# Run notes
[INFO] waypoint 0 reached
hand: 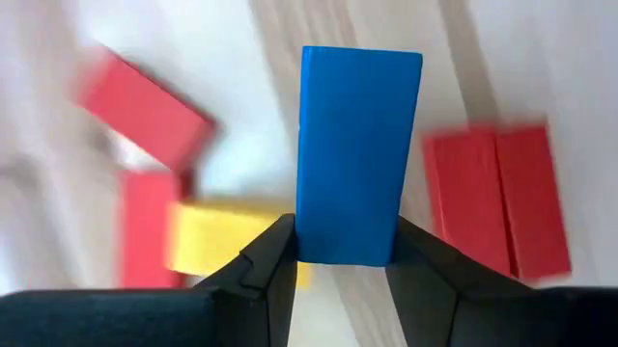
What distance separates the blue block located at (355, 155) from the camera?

The depth is 7.9 cm.

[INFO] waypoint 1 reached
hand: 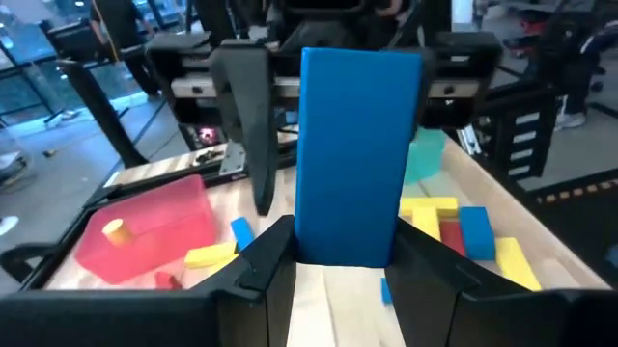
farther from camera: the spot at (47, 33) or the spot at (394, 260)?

The spot at (47, 33) is further away.

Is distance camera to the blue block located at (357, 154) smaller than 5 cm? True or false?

false

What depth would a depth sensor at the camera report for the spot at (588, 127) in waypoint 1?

Roughly 176.3 cm from the viewpoint.

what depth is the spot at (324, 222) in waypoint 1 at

Estimated at 8.8 cm.

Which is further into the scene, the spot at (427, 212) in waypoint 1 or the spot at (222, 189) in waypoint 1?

the spot at (222, 189) in waypoint 1

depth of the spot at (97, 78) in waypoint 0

That's 14.6 cm.

